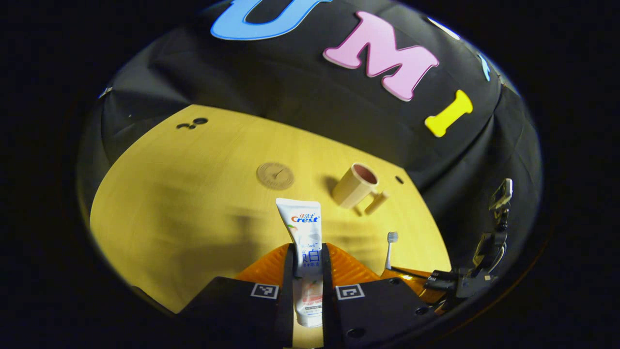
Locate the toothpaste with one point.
(306, 245)
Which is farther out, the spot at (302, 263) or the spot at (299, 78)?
spot at (299, 78)
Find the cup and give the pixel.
(357, 185)
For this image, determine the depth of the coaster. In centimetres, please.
36.9
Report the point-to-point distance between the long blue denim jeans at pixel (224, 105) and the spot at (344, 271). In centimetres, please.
not in this picture
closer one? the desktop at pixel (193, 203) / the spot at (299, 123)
desktop at pixel (193, 203)
